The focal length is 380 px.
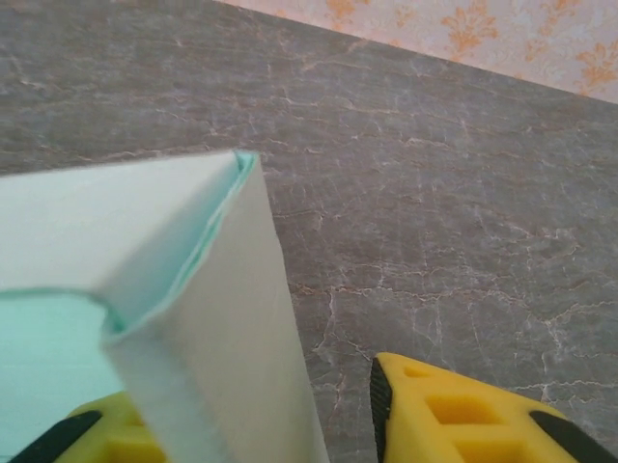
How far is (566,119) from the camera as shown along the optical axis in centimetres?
38.4

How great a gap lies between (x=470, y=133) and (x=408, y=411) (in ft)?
1.122

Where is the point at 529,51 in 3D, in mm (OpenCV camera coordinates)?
(231, -189, 399)

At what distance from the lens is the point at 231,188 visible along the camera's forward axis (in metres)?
0.072

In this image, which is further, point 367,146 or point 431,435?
point 367,146

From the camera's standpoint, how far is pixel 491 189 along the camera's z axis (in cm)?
31.5

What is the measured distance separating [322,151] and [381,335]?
0.161 m

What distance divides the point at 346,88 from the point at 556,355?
287mm

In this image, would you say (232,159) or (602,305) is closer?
(232,159)

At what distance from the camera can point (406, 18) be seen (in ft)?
1.353

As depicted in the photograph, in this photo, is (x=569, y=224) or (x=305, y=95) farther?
(x=305, y=95)

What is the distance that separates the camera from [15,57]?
35.4 cm

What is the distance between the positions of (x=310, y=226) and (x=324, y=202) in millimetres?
26

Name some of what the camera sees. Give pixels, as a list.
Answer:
- box (222,338)

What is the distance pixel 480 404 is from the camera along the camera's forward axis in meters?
0.068

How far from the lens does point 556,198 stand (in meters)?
0.318

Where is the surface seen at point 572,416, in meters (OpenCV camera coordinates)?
(0.151, 0.109, 0.218)

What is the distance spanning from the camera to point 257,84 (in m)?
0.366
